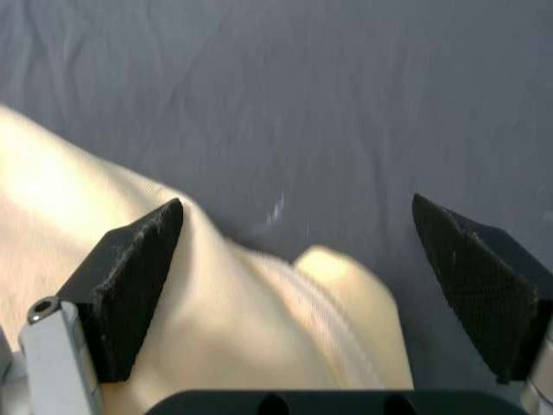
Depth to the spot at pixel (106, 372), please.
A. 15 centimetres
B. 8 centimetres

B.

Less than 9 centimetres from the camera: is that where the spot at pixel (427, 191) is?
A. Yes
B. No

B.

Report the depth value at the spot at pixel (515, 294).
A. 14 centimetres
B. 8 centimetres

B.

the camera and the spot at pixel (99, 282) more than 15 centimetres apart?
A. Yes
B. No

B.

